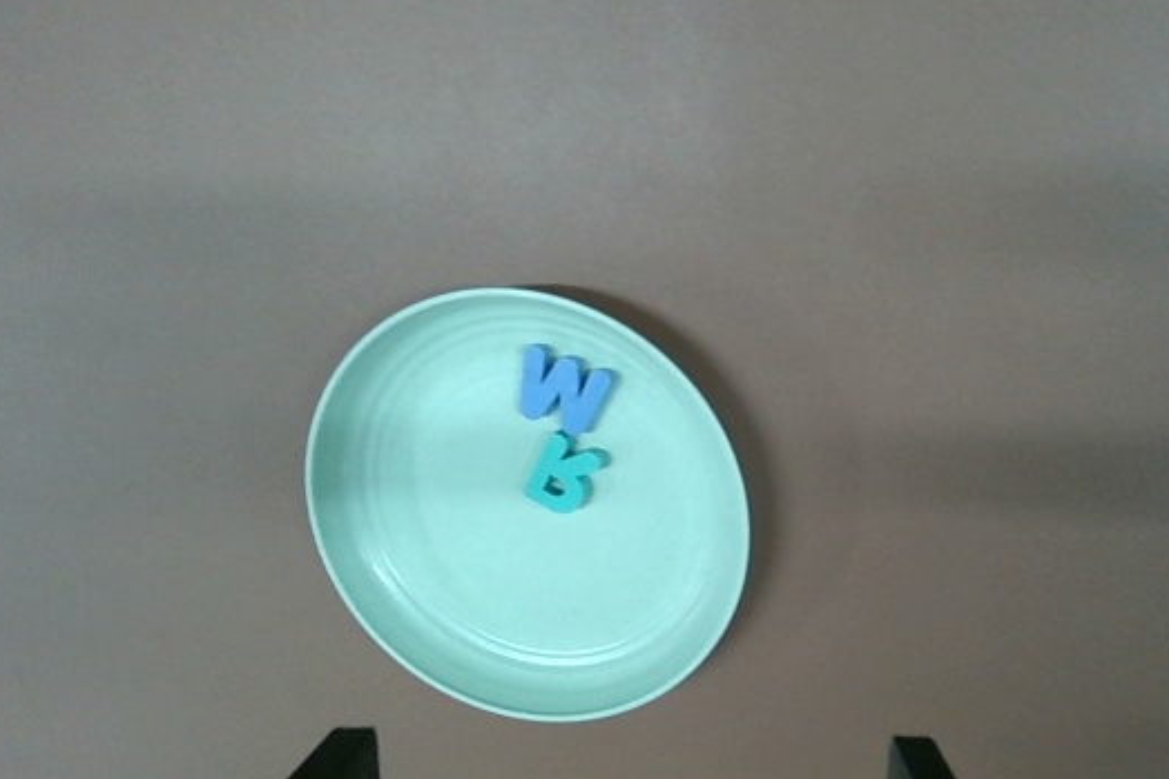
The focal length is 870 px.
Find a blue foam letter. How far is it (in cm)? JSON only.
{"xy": [561, 385], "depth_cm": 36.3}
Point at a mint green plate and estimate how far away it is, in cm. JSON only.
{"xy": [540, 614], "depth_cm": 40.6}
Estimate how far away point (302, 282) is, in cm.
38.3
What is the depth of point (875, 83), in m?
0.32
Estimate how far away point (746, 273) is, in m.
0.35
